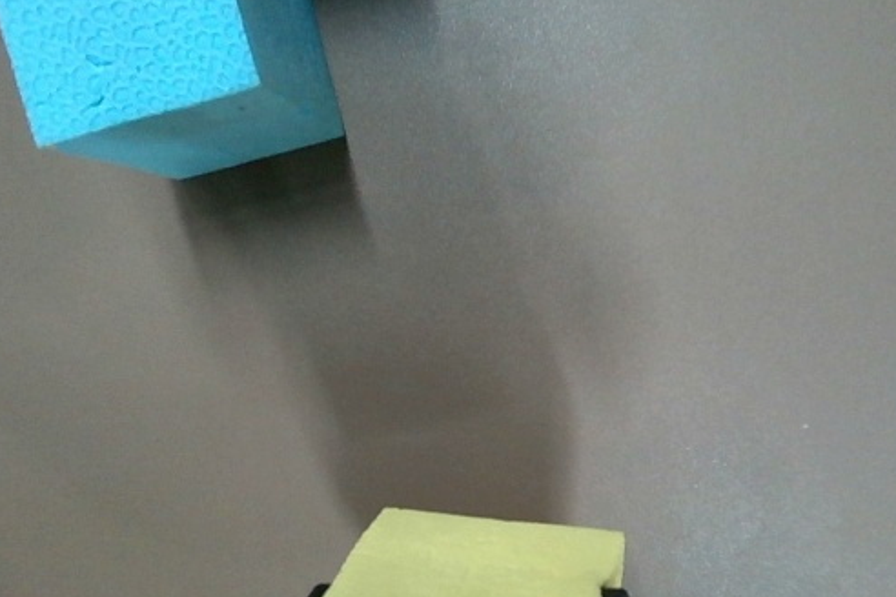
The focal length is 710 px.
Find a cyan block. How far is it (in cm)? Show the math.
Pixel: (166, 51)
Edge pixels: (10, 56), (323, 56)
Size in pixels = 323 - 10 = 313 px
True size ≈ 7.8 cm
Distance from the camera = focal length * true size / size in pixels = 710 * 7.8 / 313 = 17.7 cm
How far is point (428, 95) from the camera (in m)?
0.217
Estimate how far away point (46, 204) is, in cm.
23.4
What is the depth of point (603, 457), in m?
0.229
